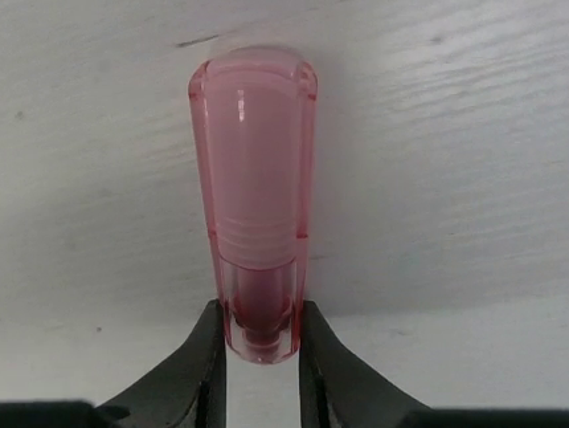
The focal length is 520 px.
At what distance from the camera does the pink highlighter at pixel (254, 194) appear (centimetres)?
Around 12.3 centimetres.

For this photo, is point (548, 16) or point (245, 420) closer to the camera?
Point (548, 16).

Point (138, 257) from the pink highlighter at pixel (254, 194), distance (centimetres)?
It's about 4.3 centimetres.

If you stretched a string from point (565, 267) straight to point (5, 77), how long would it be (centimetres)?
~15.0 centimetres

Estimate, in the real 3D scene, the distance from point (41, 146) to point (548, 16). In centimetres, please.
The distance is about 12.0 centimetres.

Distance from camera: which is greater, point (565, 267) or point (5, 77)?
Probably point (565, 267).

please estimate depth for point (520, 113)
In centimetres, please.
Approximately 12.1 centimetres.

